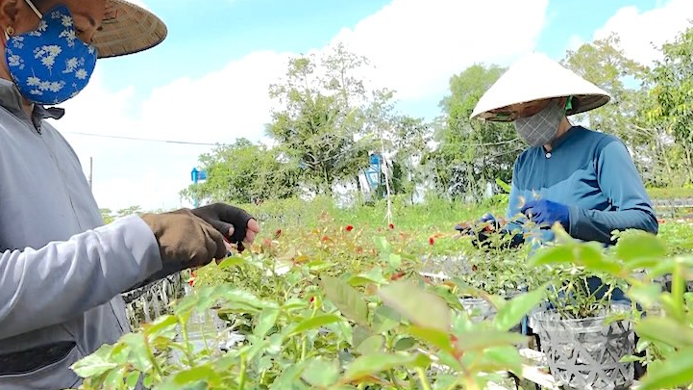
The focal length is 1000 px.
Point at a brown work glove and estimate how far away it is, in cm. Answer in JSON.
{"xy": [185, 240], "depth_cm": 120.6}
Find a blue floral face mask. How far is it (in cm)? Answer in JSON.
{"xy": [50, 58], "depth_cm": 148.3}
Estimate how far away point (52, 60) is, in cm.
148.7
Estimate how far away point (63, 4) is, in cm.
149.9
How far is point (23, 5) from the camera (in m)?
1.469
